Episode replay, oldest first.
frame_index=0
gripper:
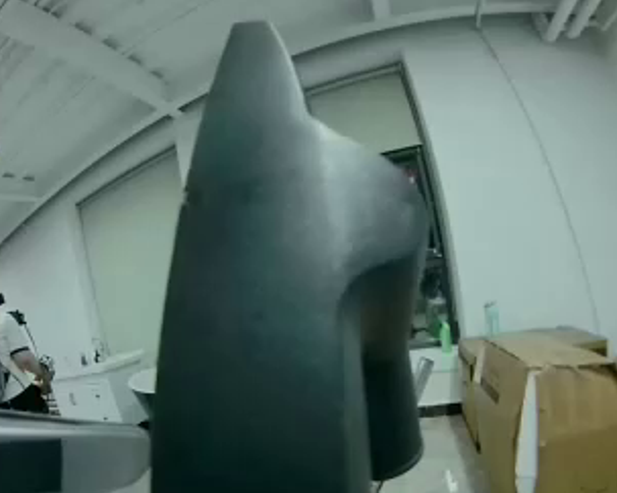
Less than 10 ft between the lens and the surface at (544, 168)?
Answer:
yes
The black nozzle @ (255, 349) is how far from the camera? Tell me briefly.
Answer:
I'd estimate 0.2 ft.
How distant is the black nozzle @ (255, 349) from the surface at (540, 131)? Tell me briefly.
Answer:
Best guess: 8.1 ft.
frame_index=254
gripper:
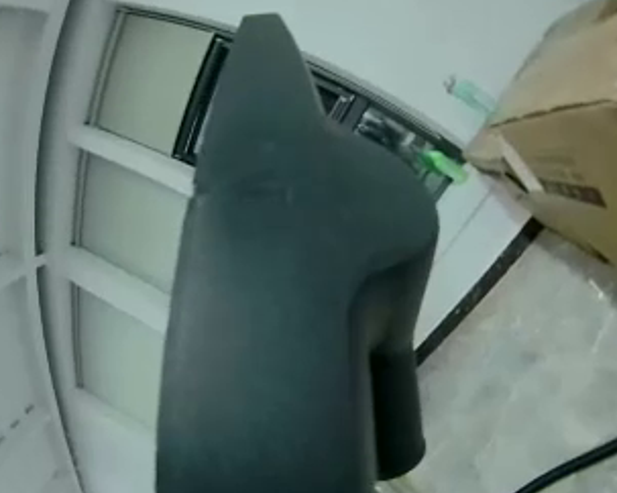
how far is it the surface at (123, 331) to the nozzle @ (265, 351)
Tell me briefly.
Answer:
Roughly 8.9 ft.
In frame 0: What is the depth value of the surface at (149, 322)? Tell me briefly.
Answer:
It's roughly 8.6 ft from the lens.
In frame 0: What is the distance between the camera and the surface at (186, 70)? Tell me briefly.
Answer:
The depth is 7.5 ft.
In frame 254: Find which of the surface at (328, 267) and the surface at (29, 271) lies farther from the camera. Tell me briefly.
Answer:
The surface at (29, 271) is further.
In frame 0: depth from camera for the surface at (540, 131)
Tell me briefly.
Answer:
I'd say 5.9 ft.
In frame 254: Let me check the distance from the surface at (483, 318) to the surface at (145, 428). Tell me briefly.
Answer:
Best guess: 10.6 ft.
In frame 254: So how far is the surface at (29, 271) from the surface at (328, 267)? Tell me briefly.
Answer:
About 8.8 ft, straight-line.
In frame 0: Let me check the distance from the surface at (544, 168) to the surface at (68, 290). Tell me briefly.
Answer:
I'd say 14.0 ft.
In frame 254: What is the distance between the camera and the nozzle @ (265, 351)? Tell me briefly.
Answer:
Looks like 0.2 ft.
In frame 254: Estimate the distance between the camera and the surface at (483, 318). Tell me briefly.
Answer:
Around 4.5 ft.
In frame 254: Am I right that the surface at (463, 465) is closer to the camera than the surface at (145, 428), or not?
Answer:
yes
